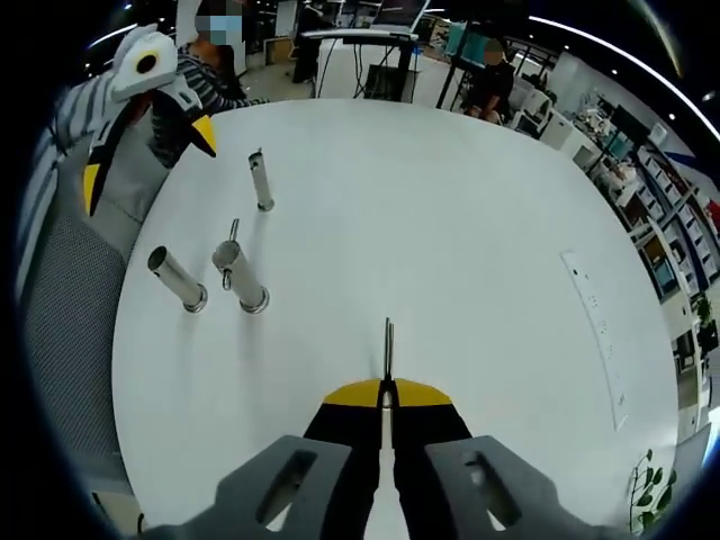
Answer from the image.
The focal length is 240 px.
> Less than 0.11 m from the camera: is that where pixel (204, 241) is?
no
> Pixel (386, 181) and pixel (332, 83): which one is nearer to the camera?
Pixel (386, 181) is nearer.
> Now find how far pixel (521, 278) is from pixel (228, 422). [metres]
~0.307 m
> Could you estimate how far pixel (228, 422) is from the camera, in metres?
I'd say 0.122 m.
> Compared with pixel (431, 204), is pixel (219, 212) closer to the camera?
yes
